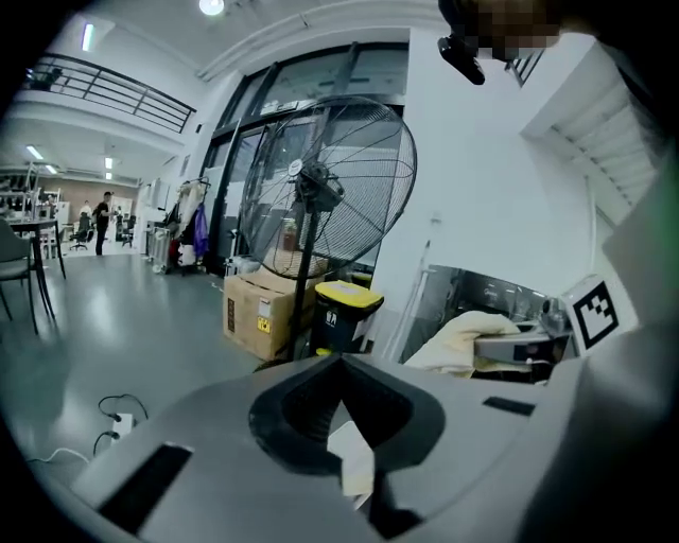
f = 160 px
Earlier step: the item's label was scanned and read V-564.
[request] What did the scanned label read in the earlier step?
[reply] The scanned label read V-564.
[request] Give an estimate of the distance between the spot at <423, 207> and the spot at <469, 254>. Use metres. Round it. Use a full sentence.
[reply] From the spot at <423, 207> to the spot at <469, 254> it is 0.50 m.
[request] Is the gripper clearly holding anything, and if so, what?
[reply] No, nothing clearly held
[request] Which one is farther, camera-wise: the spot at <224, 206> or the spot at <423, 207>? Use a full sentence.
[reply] For the spot at <224, 206> versus the spot at <423, 207>, the deeper object is the spot at <224, 206>.
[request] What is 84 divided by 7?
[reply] 84 divided by 7 is 12.
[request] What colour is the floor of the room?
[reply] Grey-green
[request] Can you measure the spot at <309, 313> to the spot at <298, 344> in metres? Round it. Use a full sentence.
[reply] In the real scene, the spot at <309, 313> and the spot at <298, 344> are separated by 0.27 m, point to point.
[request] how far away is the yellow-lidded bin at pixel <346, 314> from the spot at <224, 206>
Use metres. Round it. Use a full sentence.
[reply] From the spot at <224, 206> to the yellow-lidded bin at pixel <346, 314> it is 2.63 m.
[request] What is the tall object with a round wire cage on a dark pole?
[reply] It is a large standing fan.
